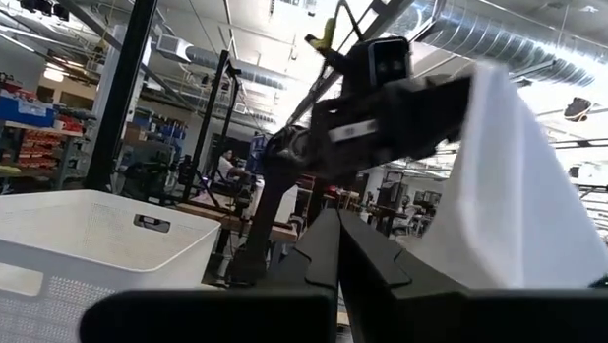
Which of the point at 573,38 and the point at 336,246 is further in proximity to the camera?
the point at 573,38

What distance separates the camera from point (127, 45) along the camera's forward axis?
715 mm

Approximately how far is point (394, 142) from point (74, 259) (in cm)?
35.7

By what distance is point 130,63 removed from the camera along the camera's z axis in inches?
28.20

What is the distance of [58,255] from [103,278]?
0.05 metres

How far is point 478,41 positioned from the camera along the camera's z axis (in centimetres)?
268.1

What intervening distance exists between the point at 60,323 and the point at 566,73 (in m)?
3.81

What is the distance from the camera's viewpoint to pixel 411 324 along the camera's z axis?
51mm

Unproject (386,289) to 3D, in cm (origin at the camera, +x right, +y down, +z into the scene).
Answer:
(1.6, 2.2, 6.0)

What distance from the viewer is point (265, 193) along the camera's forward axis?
0.66 m

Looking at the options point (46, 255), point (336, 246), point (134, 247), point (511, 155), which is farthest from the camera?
point (134, 247)

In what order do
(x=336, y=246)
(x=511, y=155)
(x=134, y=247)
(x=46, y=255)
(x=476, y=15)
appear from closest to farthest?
(x=336, y=246) < (x=511, y=155) < (x=46, y=255) < (x=134, y=247) < (x=476, y=15)

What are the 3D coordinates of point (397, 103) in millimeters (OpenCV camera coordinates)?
(72, -52, 245)

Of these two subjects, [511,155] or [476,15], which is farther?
[476,15]

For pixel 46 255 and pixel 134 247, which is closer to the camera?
pixel 46 255

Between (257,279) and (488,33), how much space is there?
9.325 feet

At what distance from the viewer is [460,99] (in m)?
0.23

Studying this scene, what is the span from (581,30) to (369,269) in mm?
3775

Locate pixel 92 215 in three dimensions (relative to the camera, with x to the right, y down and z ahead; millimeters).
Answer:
(-450, 93, 674)

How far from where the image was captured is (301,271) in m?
0.06

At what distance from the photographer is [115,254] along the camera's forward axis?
0.68 m

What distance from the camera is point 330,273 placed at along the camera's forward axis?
0.213 feet

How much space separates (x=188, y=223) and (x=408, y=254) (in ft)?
2.32
